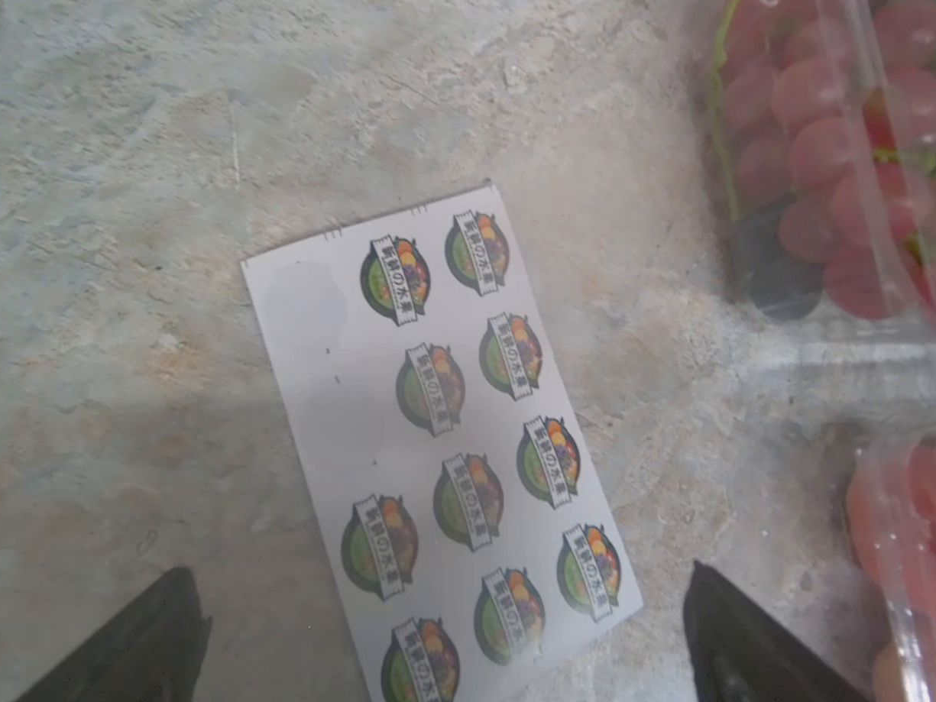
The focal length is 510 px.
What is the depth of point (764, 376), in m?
0.162
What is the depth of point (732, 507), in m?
0.150
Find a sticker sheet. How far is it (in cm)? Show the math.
Pixel: (484, 576)
Opposite edges: (314, 505), (577, 421)
Span in pixels = √((577 − 314)² + (505 − 421)²) = 276 px
Real span ≈ 7.2 cm
Distance from the camera = focal length × real span / span in pixels = 510 × 7.2 / 276 = 13.3 cm
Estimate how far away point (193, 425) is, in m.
0.121
